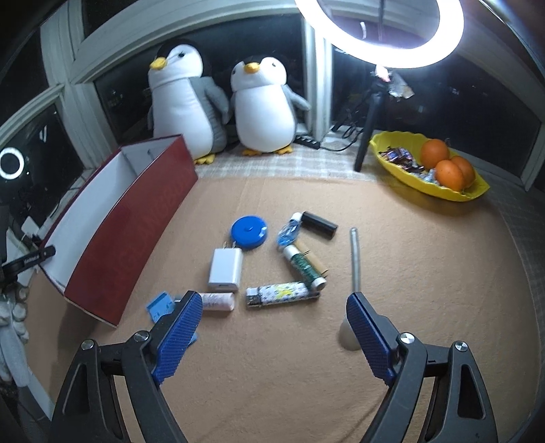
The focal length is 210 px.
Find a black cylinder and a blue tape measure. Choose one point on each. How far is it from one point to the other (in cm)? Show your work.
Black cylinder: at (319, 224), depth ≈ 28.0 cm
Blue tape measure: at (249, 232), depth ≈ 28.1 cm
Difference in the image plane ≈ 9.5 cm
Depth difference = 28.1 − 28.0 = 0.1 cm
Distance = √(difference in the image plane² + depth difference²) = √(9.5² + 0.1²) = 9.5 cm
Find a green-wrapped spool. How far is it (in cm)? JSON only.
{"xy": [303, 264], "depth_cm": 23.7}
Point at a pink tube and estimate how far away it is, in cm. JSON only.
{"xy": [218, 302], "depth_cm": 21.9}
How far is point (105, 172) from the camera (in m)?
0.322
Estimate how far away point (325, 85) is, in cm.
34.8
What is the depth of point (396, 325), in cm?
19.8
